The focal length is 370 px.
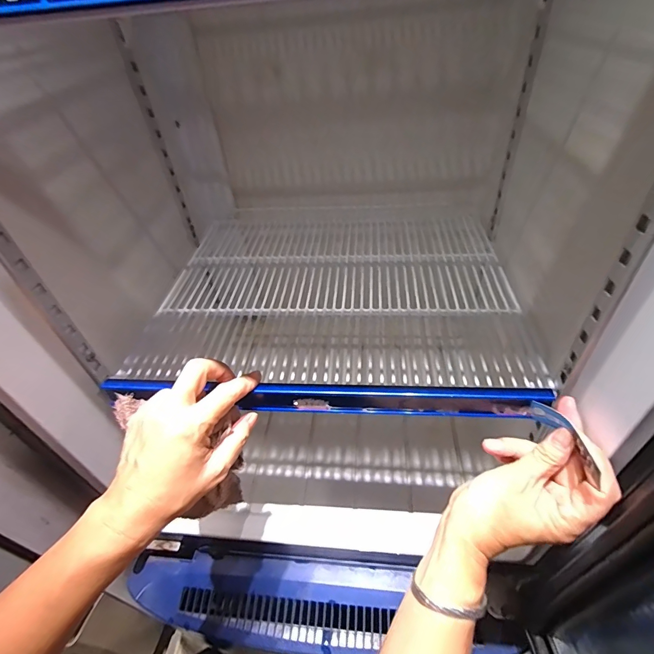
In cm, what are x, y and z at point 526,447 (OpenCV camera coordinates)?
(16.4, 9.9, 30.8)

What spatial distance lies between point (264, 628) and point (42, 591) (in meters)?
0.32

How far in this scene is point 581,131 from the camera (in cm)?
30.8

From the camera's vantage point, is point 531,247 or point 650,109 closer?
point 650,109

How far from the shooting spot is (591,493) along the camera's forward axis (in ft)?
0.88

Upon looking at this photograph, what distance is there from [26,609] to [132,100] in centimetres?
48.9

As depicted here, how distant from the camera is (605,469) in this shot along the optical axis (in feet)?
0.88

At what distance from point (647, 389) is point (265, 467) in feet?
1.50

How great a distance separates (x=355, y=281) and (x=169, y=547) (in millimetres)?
430

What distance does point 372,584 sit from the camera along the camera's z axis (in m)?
0.48

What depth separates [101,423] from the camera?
0.39m

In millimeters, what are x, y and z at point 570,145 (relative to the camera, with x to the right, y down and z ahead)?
(212, -158, 326)

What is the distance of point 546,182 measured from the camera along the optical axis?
370mm

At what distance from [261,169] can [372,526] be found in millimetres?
539

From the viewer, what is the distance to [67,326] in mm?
350

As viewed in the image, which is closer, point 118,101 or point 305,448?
point 118,101

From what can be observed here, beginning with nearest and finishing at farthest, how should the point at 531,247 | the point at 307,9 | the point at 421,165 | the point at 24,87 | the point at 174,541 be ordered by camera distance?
the point at 24,87 → the point at 531,247 → the point at 307,9 → the point at 174,541 → the point at 421,165

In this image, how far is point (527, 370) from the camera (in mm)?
353

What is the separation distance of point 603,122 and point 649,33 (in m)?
0.06

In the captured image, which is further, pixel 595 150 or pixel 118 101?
pixel 118 101

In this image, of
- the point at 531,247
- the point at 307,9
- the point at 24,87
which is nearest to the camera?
the point at 24,87

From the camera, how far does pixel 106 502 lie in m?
0.28

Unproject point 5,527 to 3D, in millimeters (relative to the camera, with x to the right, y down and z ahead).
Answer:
(-313, 195, 364)
